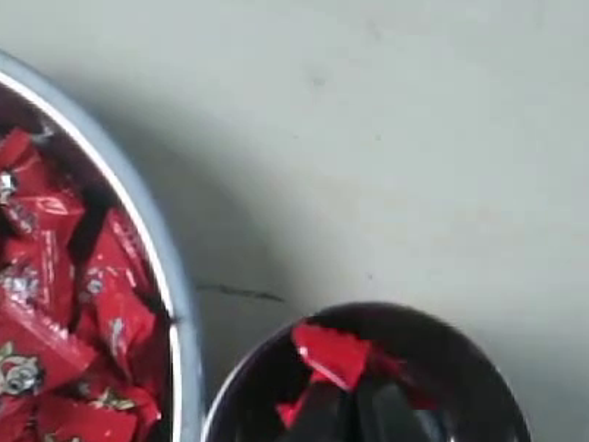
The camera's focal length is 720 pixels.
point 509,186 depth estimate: 227 millimeters
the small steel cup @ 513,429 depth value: 140 millimeters
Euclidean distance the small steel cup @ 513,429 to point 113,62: 181 millimeters
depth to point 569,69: 234 millimeters
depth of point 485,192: 228 millimeters
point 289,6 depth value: 251 millimeters
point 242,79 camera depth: 247 millimeters
